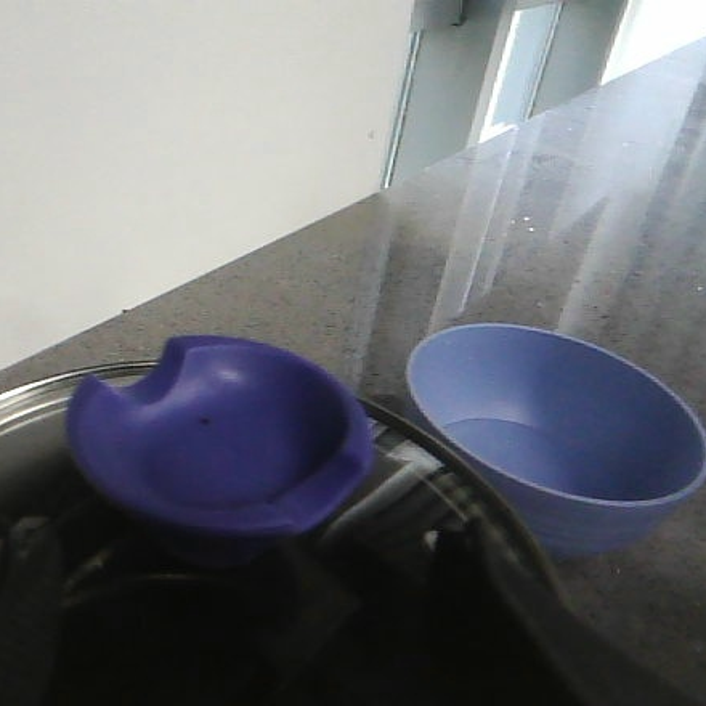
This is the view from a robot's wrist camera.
**Question:** how far in front of the tool tip is the bowl located at [576, 434], along the approach
**Answer:** Approx. 12.0 in

**Question:** left or right for the bowl located at [576, 434]
**Answer:** Right

